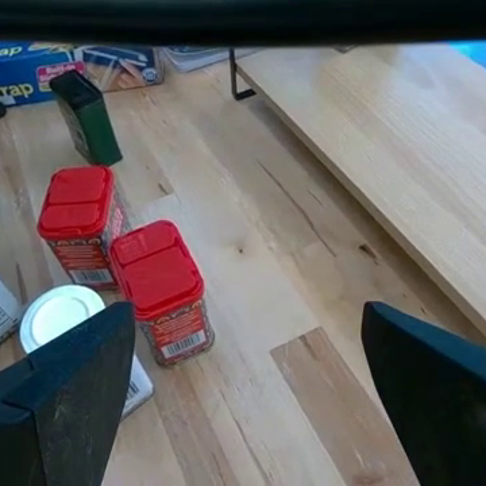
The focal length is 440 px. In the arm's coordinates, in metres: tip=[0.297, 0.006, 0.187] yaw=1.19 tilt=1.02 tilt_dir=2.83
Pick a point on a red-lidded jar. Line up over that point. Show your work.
Red-lidded jar: at (154, 265)
Going straight down, the gripper lands at: (262, 476)
Error right in the image ≈ -0.057 m
Error up in the image ≈ 0.103 m
Image right, in the arm's axes = (cos(yaw), sin(yaw)) = (cos(1.19), sin(1.19)) = (0.372, 0.928)
Image up, in the arm's axes = (-sin(yaw), cos(yaw)) = (-0.928, 0.372)
Move = error right × image right + error up × image up = -0.057 × (0.372, 0.928) + 0.103 × (-0.928, 0.372) = (-0.117, -0.015) m
Target = tip + move = (0.297, 0.006) + (-0.117, -0.015) = (0.180, -0.009) m
Length of the move = √((-0.117)² + (-0.015)²) = 0.118 m
Lined up to begin with (within 0.02 m)? 0.118 ≥ 0.02, so no
